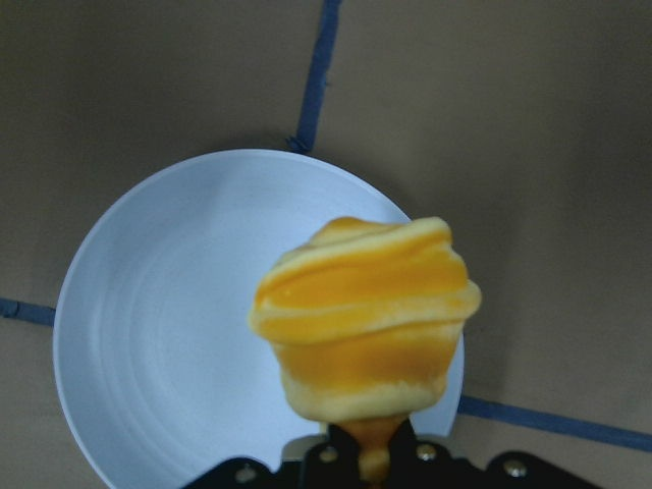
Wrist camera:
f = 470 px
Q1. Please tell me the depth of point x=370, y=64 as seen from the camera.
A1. 246 millimeters

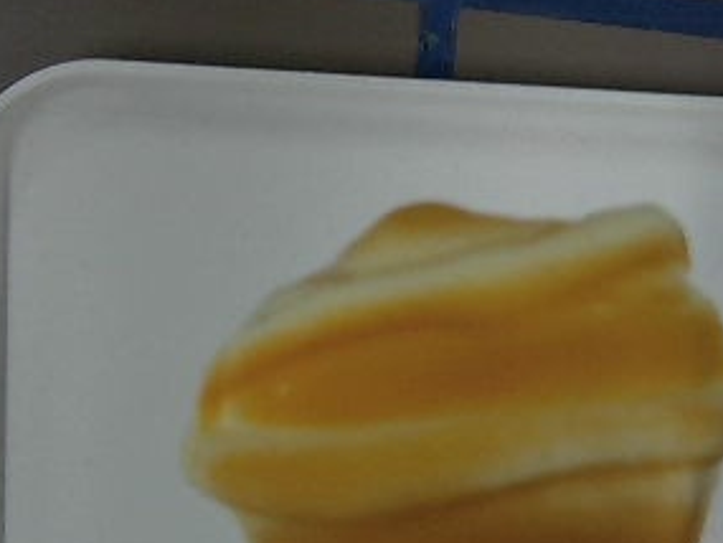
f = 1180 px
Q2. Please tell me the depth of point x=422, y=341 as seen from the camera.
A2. 127 millimeters

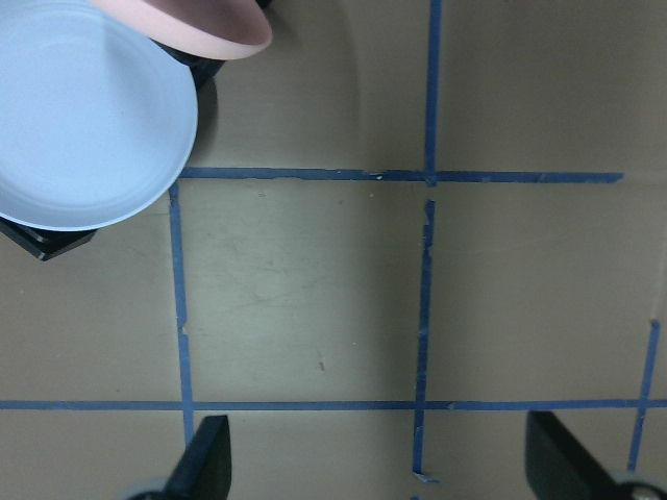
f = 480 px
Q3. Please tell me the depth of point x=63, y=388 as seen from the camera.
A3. 493 millimeters

